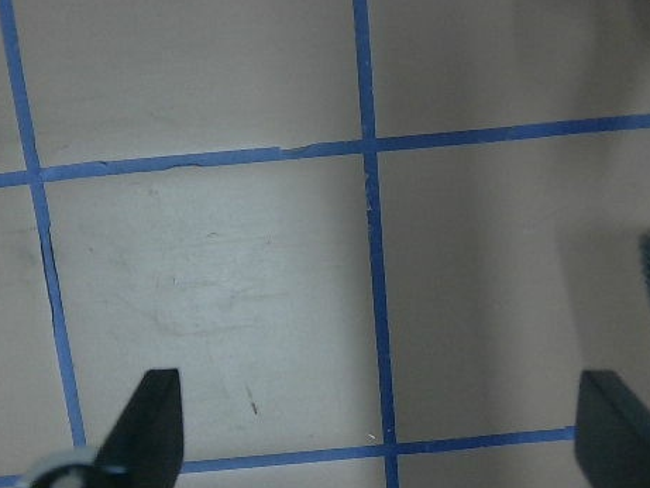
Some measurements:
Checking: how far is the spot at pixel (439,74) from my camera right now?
Estimated at 44.6 centimetres.
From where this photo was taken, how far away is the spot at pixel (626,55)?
I'd say 44.6 centimetres.
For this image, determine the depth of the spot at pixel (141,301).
I'd estimate 47.1 centimetres.
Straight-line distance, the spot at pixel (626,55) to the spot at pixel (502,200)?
That's roughly 13.1 centimetres.
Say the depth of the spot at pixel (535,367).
Around 48.5 centimetres.
